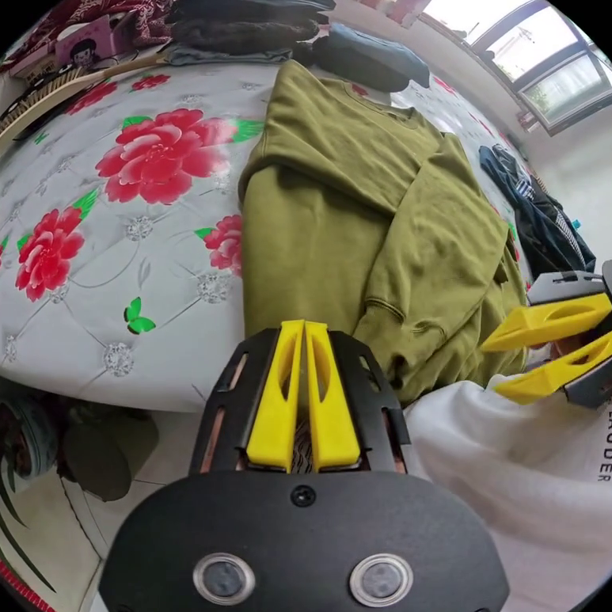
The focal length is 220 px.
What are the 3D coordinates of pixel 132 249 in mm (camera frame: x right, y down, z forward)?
(-234, -80, 242)

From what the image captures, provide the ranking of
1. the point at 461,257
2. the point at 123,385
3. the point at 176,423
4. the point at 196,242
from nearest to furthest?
the point at 123,385 → the point at 196,242 → the point at 461,257 → the point at 176,423

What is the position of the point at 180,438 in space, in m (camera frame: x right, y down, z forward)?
(-0.705, 0.719, 0.974)

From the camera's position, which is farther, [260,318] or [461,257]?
[461,257]

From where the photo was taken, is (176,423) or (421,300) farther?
(176,423)

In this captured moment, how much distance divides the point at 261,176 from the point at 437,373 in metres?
0.382

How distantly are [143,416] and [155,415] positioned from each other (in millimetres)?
70

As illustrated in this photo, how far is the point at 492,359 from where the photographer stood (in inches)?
13.51

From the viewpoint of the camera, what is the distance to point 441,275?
34.5 centimetres

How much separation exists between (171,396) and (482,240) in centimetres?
64.5

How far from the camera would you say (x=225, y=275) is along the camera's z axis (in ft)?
0.883

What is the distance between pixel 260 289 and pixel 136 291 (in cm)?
16.0

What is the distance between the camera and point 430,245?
356mm

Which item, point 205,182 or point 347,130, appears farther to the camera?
point 347,130

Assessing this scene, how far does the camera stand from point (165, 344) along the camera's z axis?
22.8cm

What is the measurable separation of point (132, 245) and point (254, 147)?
24.2 centimetres

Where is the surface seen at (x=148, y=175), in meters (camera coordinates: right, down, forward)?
(-0.251, -0.214, 0.269)

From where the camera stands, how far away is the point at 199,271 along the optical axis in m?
0.261

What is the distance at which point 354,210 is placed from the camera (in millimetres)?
345

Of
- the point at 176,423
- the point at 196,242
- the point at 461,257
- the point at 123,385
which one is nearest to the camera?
the point at 123,385

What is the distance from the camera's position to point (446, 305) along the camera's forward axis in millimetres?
321

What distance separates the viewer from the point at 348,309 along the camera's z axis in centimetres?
29.0

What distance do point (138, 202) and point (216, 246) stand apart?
0.509ft
